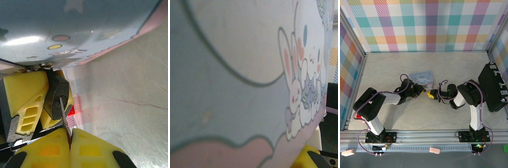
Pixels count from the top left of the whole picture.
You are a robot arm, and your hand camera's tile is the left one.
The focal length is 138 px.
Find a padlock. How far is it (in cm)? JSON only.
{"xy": [57, 91], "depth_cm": 9.9}
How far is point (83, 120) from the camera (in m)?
0.362
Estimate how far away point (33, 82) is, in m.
0.104
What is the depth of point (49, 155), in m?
0.066
